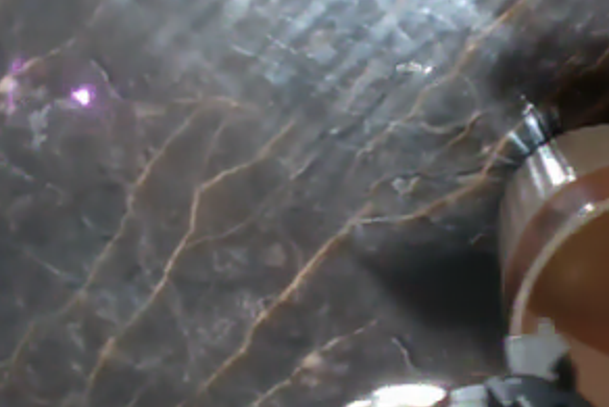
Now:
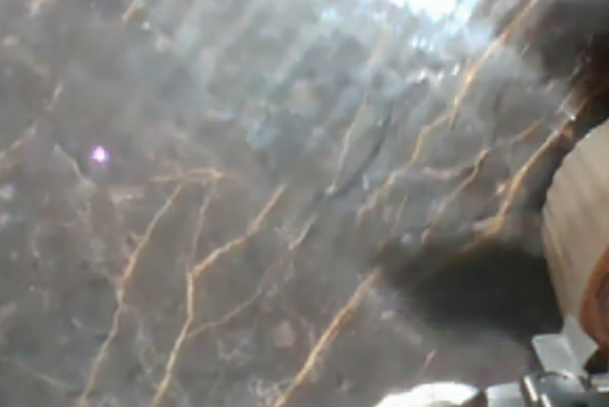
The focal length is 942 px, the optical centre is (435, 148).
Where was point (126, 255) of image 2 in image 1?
[141, 165]
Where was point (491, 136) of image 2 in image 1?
[483, 102]
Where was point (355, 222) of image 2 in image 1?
[353, 162]
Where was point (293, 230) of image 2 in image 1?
[296, 162]
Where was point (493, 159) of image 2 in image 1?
[483, 123]
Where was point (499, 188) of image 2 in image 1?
[484, 149]
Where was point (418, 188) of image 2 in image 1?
[412, 139]
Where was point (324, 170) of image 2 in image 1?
[331, 111]
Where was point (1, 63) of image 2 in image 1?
out of view
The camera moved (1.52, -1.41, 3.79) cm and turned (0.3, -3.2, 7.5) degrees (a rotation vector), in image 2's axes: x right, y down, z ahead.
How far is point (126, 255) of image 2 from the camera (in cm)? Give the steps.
Same point in image 1: (141, 165)
Lens distortion: small
Without the rotation = (141, 165) rotated by (-0.3, 3.2, -7.5) degrees = (203, 204)
Shift in x = 203 − 126 = 77 px
Pixels from centre = 203 − 435 = -232 px
Depth = (focal length × move right − pixels from centre × move ahead) / shift = (942 × 1.52 − (-232) × 3.79) / 77 = (1431.84 − (-879.28)) / 77 = 2311.12 / 77 = 30.0 cm
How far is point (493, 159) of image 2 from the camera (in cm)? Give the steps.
Same point in image 1: (483, 123)
Lens distortion: small
Without the rotation = (483, 123) rotated by (-0.3, 3.2, -7.5) degrees = (532, 118)
Shift in y = 118 − 159 = -41 px
Pixels from centre = 118 − 148 = -30 px
Depth = (focal length × move down − pixels from centre × move ahead) / shift = (942 × (-1.41) − (-30) × 3.79) / (-41) = (-1328.22 − (-113.7)) / (-41) = -1214.52 / (-41) = 29.6 cm
